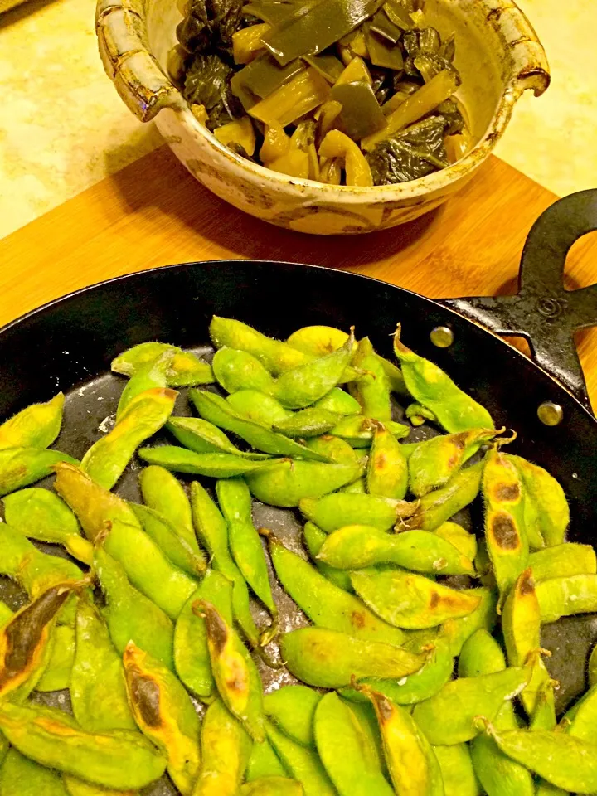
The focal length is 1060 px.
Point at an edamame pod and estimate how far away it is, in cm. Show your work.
Pixel: (222, 555)
Edges: (194, 481), (255, 647)
Apparent size = √((255 − 194)² + (647 − 481)²) = 177 px
Physical size ≈ 6.0 cm
Depth = focal length × physical size / apparent size = 1060 × 6.0 / 177 = 35.9 cm
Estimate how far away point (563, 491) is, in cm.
39.3
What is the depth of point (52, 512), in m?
0.36
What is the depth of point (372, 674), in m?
0.34
